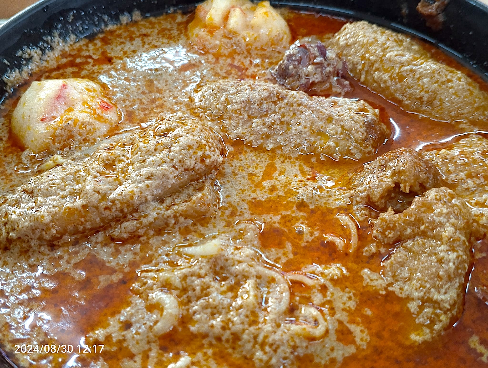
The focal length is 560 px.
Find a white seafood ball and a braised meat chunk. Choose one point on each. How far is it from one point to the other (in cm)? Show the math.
White seafood ball: pixel (62, 114), depth: about 19.8 cm
Braised meat chunk: pixel (291, 119), depth: about 20.0 cm
Gap across the image: about 8.1 cm
Depth gap = 20.0 - 19.8 = 0.2 cm
Distance = sqrt(gap across the image^2 + depth gap^2) = sqrt(8.1^2 + 0.2^2) = 8.1 cm
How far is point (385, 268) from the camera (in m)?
0.169
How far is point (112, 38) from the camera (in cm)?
24.2
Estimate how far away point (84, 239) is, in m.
0.176
